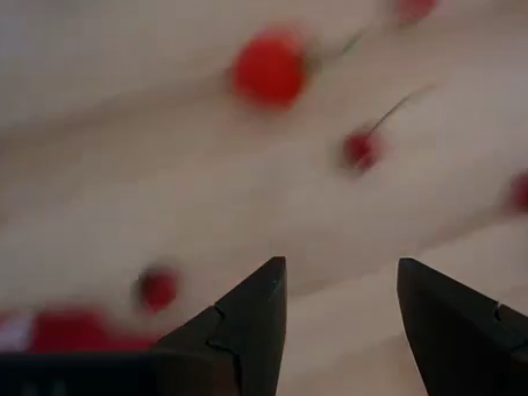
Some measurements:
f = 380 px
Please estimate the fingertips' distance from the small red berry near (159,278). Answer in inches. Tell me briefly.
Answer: I estimate 5.8 in.
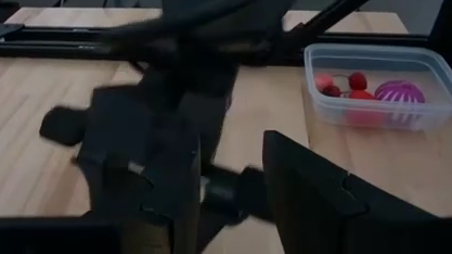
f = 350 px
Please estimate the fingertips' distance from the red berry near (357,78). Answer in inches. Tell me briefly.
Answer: I estimate 16.2 in.
